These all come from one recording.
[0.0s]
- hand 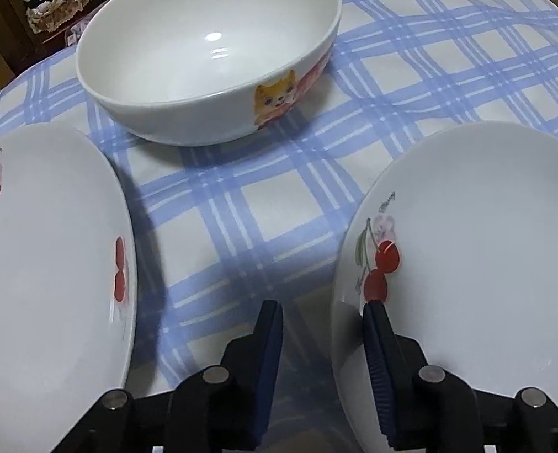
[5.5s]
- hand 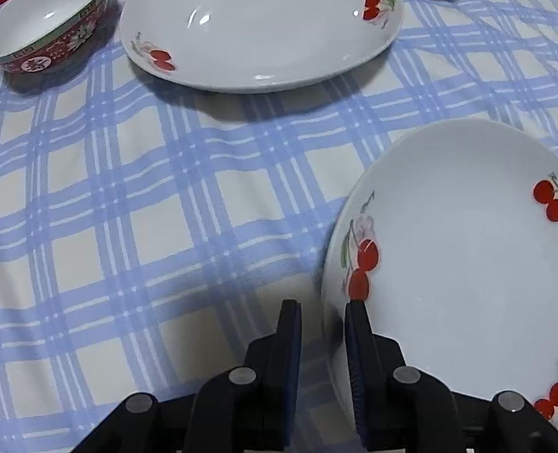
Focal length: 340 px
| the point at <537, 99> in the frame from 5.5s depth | 19 cm |
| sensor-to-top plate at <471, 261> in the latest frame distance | 14 cm |
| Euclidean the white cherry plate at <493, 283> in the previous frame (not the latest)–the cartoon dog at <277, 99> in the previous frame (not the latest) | 13 cm |
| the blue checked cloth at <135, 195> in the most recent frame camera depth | 17 cm |
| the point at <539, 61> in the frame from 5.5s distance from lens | 20 cm |
